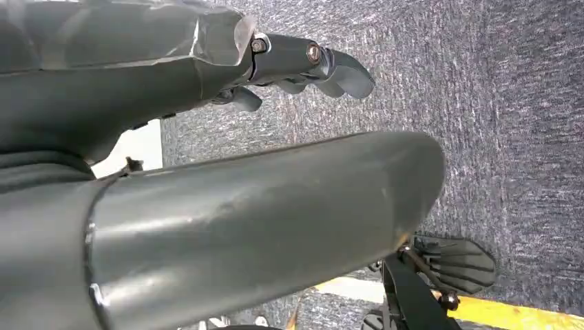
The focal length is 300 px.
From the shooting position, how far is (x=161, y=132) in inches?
45.67

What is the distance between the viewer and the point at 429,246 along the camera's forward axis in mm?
559

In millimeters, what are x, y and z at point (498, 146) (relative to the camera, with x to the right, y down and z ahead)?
(345, -35, 500)

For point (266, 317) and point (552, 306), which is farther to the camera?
point (266, 317)

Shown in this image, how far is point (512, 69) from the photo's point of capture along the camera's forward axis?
0.482 metres

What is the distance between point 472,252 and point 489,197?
0.103 meters

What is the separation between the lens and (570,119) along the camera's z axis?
0.444 metres

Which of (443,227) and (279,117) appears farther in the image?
(279,117)

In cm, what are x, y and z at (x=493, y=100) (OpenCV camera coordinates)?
(33.6, -11.3, 50.0)

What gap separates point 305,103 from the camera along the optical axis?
29.12 inches

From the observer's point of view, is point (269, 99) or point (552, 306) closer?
point (552, 306)

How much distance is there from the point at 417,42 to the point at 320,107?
0.819ft

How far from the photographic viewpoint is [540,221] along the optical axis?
0.472 meters

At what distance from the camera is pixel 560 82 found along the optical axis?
0.447 metres

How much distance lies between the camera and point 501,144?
0.498m

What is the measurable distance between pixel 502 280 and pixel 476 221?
10.8 centimetres

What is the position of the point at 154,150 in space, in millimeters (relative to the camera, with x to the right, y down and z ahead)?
(-561, -62, 1157)

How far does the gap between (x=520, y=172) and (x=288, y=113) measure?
1.679 feet

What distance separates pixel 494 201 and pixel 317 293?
0.463 meters

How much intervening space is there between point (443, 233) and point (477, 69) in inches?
12.00

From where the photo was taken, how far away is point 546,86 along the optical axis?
1.502 ft
